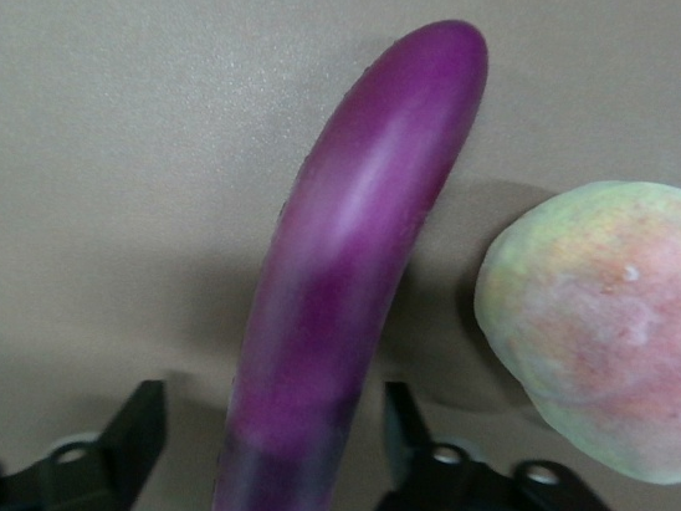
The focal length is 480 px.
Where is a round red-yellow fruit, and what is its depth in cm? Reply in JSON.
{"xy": [587, 295], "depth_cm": 11.3}
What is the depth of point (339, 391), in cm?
13.4
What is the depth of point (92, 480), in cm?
9.9
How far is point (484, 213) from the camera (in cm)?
16.3
